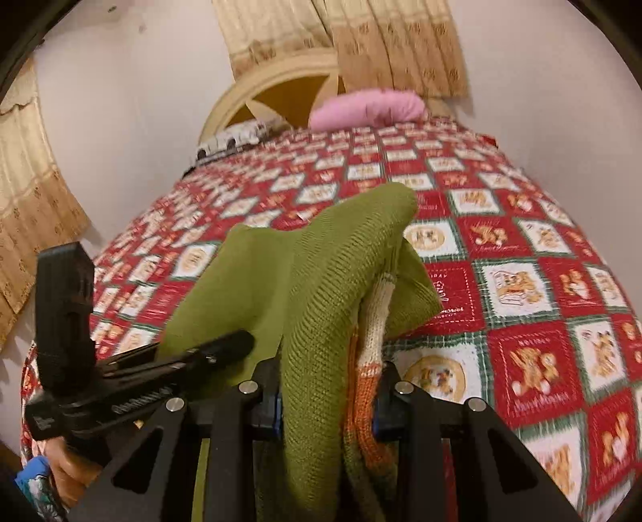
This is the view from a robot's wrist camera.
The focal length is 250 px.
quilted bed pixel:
x=521, y=281
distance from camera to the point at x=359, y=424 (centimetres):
7.6
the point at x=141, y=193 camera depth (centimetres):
164.0
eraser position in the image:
can't see any eraser
